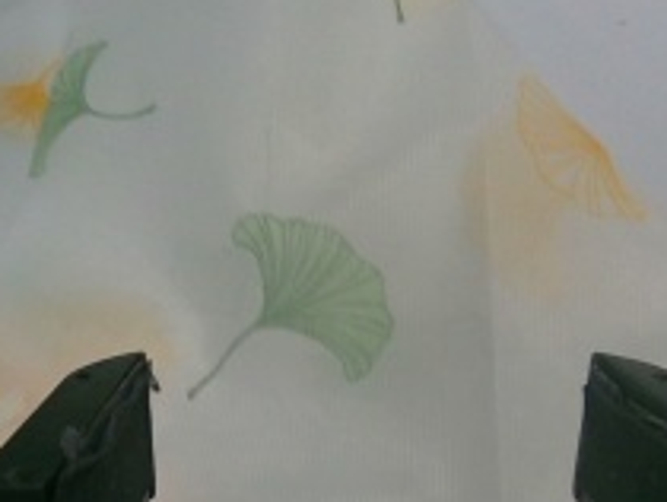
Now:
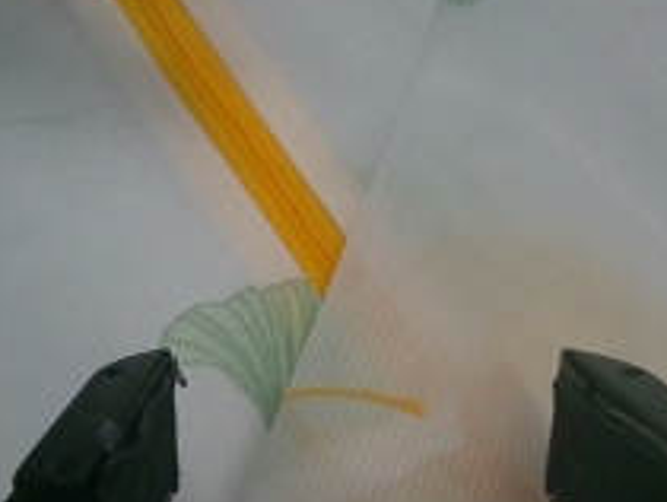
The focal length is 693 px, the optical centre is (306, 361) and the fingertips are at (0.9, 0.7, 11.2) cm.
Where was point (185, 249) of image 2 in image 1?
out of view
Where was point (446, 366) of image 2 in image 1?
[15, 370]
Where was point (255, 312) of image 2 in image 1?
out of view
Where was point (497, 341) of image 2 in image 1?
[48, 350]
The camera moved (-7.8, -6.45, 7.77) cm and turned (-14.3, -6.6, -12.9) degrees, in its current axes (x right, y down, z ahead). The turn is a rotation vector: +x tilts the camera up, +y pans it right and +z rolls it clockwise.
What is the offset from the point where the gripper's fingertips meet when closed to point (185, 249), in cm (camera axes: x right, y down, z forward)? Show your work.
Match in image 1: out of view, so can't triangulate
Depth ≈ 13.2 cm
Right of the camera = (x - centre x) × depth / focal length = (185 - 306) × 13.2 / 693 = -2.3 cm
Down from the camera = (y - centre y) × depth / focal length = (249 - 361) × 13.2 / 693 = -2.1 cm
Offset = (right, down, depth) - fingertips = (-2.3, -2.1, 13.2) - (0.9, 0.7, 11.2) = (-3.2, -2.8, 2.0) cm
Between the fingers? no
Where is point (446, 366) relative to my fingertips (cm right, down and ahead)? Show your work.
Match in image 1: (15, 370)
Lens distortion: small
With the camera's turn undone = (15, 370) rotated by (14.3, 6.6, 12.9) degrees = (120, 141)
Parallax in x = 120 - 446 = -326 px
Pixels from centre = 120 - 306 = -186 px
Depth = (focal length × move right - pixels from centre × move ahead) / parallax = (693 × (-7.8) - (-186) × 7.77) / (-326) = (-5405.4 - (-1445.22)) / (-326) = -3960.18 / (-326) = 12.1 cm
Right of the camera = (x - centre x) × depth / focal length = (446 - 306) × 12.1 / 693 = 2.4 cm
Down from the camera = (y - centre y) × depth / focal length = (366 - 361) × 12.1 / 693 = 0.1 cm
Offset = (right, down, depth) - fingertips = (2.4, 0.1, 12.1) - (0.9, 0.7, 11.2) = (1.5, -0.6, 0.9) cm
Between the fingers? maybe
